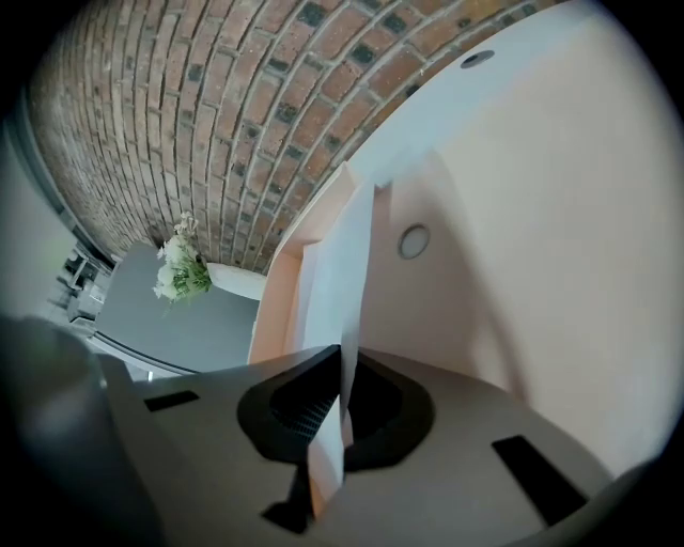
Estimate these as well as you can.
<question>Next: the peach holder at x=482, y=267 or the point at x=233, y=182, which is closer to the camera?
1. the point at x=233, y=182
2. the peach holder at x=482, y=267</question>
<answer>2</answer>
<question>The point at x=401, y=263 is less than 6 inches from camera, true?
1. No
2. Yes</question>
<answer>2</answer>
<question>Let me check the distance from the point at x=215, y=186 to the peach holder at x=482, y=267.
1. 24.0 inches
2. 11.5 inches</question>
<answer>1</answer>
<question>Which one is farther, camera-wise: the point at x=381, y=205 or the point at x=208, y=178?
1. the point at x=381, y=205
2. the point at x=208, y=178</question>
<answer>2</answer>
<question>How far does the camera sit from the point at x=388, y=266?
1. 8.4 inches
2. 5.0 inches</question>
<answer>2</answer>
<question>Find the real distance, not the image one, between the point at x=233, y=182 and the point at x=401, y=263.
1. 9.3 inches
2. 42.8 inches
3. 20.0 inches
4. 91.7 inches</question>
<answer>3</answer>
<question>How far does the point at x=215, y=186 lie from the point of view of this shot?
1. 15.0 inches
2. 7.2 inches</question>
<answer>1</answer>
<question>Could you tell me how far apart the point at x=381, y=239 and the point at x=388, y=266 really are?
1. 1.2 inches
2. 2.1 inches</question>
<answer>1</answer>
